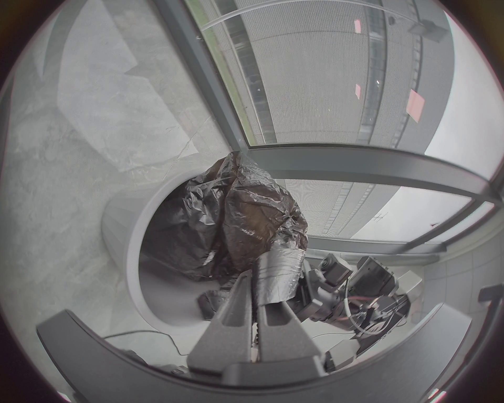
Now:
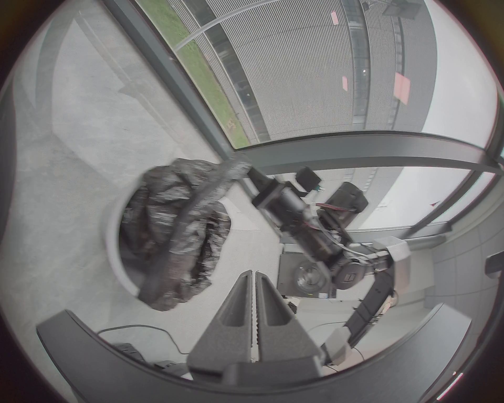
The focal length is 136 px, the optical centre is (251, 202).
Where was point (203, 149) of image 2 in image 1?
[219, 143]
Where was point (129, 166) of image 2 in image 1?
[138, 154]
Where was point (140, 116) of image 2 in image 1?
[156, 96]
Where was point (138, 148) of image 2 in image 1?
[150, 133]
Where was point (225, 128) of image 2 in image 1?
[242, 123]
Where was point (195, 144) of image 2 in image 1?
[211, 136]
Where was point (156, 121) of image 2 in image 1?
[173, 104]
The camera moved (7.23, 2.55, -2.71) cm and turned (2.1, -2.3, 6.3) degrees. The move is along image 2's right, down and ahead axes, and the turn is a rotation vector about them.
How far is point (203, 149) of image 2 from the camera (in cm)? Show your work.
Same point in image 1: (219, 143)
Lens distortion: small
Without the rotation = (219, 143) rotated by (-2.1, 2.3, -6.3) degrees = (219, 153)
Shift in x = 219 - 203 = 16 px
Pixels from centre = 219 - 251 = -32 px
Depth = (focal length * move right - pixels from centre * move ahead) / shift = (136 * 7.23 - (-32) * (-2.71)) / 16 = (983.28 - 86.72) / 16 = 896.56 / 16 = 56.0 cm
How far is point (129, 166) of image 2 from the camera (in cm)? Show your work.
Same point in image 1: (138, 154)
Lens distortion: too large to triangulate
Estimated depth: about 28.0 cm
